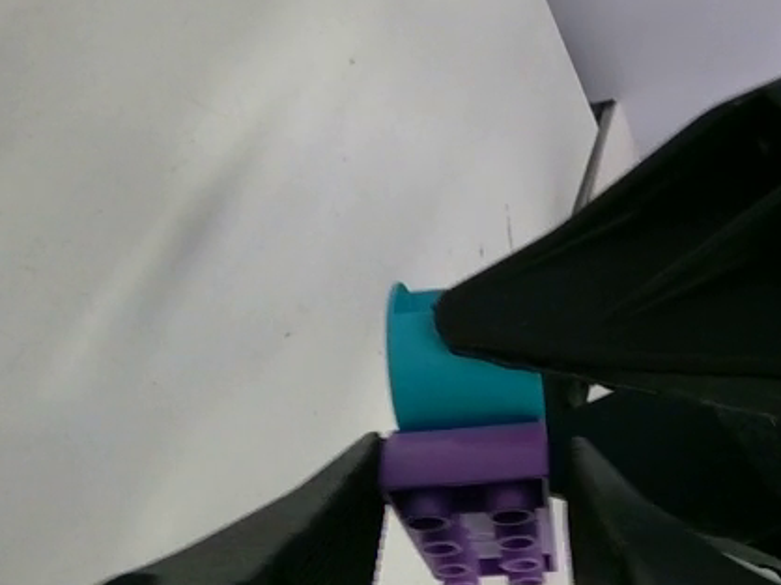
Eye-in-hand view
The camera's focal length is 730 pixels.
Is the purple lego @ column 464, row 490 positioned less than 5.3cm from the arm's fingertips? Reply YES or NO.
YES
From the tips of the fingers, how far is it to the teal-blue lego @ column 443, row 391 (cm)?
1.7
